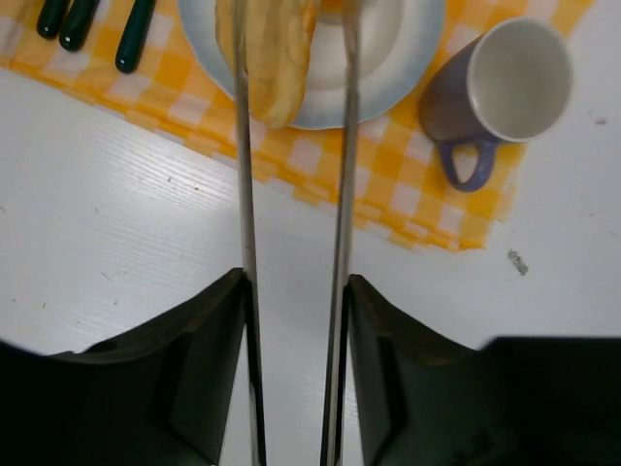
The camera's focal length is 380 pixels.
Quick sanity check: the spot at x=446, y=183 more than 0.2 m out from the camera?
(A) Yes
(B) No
(A) Yes
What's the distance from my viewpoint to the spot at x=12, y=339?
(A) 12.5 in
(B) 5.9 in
(A) 12.5 in
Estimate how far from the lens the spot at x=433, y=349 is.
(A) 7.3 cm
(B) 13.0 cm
(A) 7.3 cm
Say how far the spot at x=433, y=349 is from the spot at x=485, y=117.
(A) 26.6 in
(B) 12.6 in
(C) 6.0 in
(B) 12.6 in
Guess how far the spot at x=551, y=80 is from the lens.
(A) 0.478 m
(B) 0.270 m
(B) 0.270 m
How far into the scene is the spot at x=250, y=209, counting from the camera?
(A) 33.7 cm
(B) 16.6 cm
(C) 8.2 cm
(A) 33.7 cm
